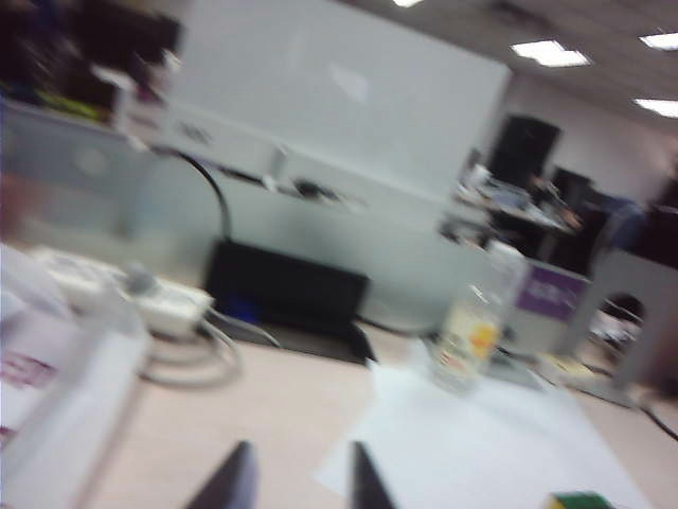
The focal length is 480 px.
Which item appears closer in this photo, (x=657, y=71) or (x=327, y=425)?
(x=327, y=425)

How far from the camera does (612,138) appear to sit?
5.79m

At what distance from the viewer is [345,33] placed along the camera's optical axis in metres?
0.80

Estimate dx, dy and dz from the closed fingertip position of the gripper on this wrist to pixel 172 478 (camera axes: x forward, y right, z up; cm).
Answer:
(26.5, -12.1, -12.8)

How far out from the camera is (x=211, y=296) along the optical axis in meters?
0.67

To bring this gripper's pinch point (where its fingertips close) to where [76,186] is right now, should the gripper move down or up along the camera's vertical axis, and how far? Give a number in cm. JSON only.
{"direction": "up", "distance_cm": 12.9}

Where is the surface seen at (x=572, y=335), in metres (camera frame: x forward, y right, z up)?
(0.836, 0.388, -0.138)

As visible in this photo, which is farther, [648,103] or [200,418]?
[648,103]

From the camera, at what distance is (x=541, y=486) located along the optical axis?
503 millimetres

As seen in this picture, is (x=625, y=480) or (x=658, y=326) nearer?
(x=625, y=480)

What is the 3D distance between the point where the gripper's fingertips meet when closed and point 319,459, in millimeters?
366

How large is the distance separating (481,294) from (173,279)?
0.43m

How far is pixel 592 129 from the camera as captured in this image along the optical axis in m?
5.82

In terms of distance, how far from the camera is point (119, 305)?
0.48 meters

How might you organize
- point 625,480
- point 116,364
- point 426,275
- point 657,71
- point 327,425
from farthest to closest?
point 657,71 → point 426,275 → point 625,480 → point 327,425 → point 116,364

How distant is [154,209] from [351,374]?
0.35 metres

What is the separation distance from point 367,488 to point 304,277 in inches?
23.74

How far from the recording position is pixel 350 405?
20.84 inches

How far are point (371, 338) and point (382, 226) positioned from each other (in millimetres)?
169

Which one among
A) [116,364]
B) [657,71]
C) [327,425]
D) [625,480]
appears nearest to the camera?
[116,364]

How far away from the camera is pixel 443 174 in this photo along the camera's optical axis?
85.4 centimetres

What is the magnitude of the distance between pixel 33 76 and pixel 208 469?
2.392ft

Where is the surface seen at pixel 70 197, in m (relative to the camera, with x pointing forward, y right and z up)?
(0.635, -0.365, 0.076)

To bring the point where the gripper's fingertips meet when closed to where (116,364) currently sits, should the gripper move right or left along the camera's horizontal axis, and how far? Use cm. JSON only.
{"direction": "left", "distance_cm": 19.0}

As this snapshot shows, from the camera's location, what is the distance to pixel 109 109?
0.86 meters

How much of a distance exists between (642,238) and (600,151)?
17.890 feet

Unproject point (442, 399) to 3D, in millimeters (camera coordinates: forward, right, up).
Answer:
(610, 119, -182)
